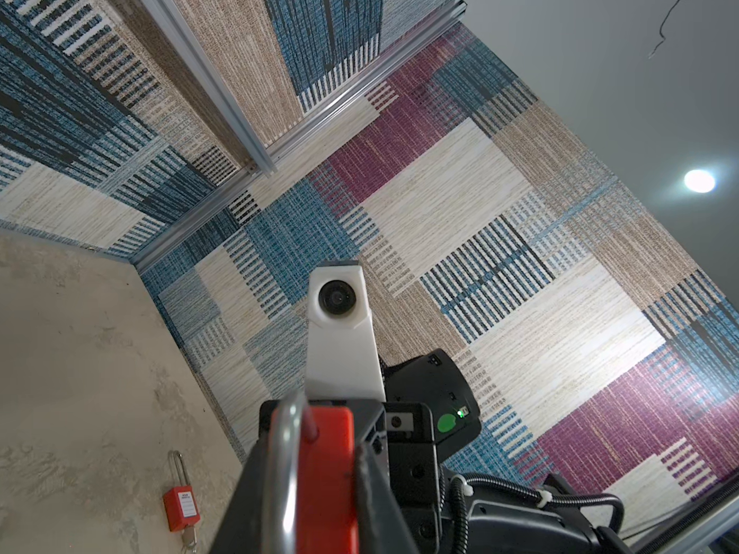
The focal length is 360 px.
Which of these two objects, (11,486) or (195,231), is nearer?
(11,486)

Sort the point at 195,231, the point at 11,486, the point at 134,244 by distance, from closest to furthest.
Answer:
the point at 11,486, the point at 134,244, the point at 195,231

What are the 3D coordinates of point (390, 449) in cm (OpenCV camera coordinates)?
(1.0, 9.3, 21.4)

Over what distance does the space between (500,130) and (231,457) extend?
85.0 cm

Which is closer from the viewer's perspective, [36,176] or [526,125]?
[36,176]

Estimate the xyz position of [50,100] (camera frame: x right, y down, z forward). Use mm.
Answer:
(-413, -214, 397)

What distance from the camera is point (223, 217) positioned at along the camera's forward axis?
815mm

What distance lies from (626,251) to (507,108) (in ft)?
1.189

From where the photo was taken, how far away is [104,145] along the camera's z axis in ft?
1.649

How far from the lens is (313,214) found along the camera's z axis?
0.808m

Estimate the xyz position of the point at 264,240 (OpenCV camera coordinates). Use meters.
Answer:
(-0.252, -0.081, 0.806)

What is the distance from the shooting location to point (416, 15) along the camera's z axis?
0.778 m

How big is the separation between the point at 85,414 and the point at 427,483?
0.455 meters

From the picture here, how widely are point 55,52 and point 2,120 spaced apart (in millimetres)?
108

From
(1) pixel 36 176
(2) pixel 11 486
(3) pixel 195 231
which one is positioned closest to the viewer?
(2) pixel 11 486

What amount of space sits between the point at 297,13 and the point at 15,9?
14.70 inches

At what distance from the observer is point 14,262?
17.32 inches

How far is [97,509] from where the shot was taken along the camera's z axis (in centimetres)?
37.1

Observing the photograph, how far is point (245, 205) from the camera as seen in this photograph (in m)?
0.816

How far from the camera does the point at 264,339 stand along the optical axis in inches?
30.90

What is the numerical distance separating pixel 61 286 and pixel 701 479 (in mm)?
1152

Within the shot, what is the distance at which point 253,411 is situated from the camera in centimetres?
77.0

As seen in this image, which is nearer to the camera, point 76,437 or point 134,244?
point 76,437
